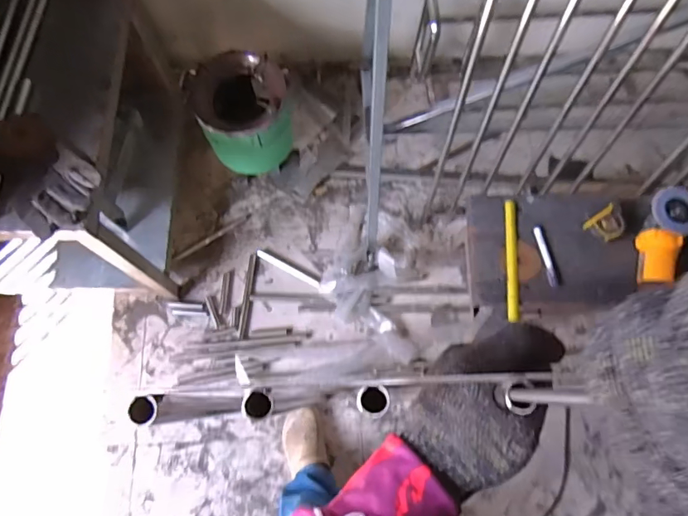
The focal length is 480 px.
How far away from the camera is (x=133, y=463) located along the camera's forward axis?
1.203 m

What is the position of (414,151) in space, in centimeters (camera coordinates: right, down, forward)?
(21.9, -33.0, 147.3)

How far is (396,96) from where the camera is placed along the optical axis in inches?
60.75

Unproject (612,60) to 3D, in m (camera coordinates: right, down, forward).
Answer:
(0.512, -0.376, 0.905)

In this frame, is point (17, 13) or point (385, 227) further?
point (385, 227)

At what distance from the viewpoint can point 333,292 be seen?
132.4cm

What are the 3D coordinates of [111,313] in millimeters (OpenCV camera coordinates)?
(-641, 152, 1311)

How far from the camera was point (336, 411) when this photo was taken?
1264 millimetres

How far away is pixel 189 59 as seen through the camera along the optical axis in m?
1.442

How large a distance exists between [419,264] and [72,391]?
1.002 m

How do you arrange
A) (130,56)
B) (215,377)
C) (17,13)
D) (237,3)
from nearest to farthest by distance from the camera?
(17,13)
(130,56)
(215,377)
(237,3)

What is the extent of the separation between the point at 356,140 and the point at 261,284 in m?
0.535

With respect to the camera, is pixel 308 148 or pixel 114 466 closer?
pixel 114 466

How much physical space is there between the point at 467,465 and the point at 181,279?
118.4 cm

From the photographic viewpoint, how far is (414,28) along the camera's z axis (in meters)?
1.432

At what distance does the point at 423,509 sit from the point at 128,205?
1160mm

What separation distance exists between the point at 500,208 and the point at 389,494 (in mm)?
820

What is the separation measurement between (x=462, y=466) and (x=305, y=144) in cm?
129.5

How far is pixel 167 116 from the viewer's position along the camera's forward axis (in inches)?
53.86

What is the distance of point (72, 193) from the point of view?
34.57 inches

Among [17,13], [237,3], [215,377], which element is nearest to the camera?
[17,13]

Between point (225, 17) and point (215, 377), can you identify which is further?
point (225, 17)

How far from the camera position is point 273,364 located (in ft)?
4.171
